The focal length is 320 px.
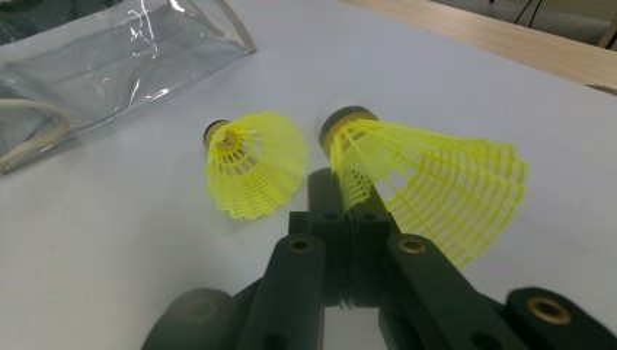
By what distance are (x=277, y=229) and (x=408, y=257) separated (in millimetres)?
129

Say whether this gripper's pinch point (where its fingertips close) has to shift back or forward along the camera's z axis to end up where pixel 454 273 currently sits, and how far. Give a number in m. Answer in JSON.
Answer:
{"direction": "back", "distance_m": 0.050}

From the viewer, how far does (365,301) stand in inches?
3.21

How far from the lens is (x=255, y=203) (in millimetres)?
199

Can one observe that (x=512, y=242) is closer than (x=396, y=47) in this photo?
Yes

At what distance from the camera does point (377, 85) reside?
26.8 centimetres

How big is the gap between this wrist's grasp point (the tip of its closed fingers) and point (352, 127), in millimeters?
28

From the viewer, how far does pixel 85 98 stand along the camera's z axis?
0.299m

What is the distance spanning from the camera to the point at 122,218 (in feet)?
0.680

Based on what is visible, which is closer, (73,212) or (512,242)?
(512,242)

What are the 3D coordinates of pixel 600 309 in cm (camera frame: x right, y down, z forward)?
(13.5, 6.2, 14.5)

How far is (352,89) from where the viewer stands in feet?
0.877

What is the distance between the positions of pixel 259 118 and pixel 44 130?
206mm

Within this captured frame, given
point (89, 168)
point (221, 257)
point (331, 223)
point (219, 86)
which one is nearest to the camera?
point (331, 223)

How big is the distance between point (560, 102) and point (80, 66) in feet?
1.481

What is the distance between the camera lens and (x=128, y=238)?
0.647 ft

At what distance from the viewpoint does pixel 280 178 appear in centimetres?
20.8

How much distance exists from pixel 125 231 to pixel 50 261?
46 millimetres

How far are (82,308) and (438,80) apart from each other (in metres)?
0.292

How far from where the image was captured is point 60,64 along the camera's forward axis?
346 mm

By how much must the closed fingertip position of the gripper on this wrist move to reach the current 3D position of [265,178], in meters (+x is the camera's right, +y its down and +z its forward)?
(-0.037, -0.006, 0.098)

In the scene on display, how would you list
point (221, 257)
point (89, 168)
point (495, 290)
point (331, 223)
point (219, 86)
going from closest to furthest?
point (331, 223)
point (495, 290)
point (221, 257)
point (89, 168)
point (219, 86)

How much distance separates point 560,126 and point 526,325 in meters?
0.222

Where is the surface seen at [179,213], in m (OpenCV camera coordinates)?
(-0.083, 0.025, 0.205)

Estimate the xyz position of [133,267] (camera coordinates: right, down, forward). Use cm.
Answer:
(-10.2, 5.4, 18.4)

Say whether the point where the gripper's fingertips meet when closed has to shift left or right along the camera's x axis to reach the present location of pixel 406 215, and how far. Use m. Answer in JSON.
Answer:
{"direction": "right", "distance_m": 0.039}
